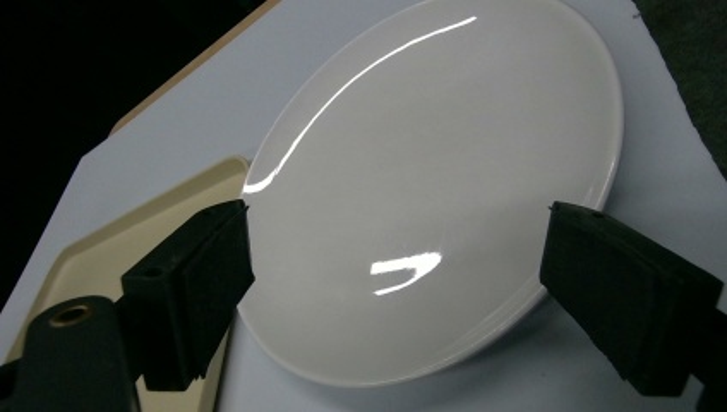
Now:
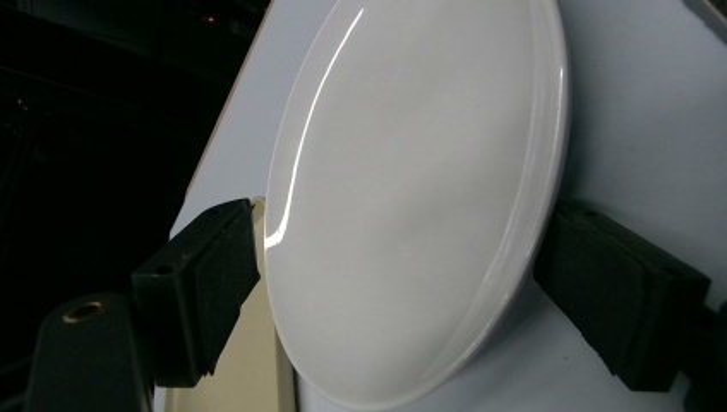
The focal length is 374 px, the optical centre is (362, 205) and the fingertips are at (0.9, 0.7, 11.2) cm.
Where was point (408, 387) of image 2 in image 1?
[396, 373]
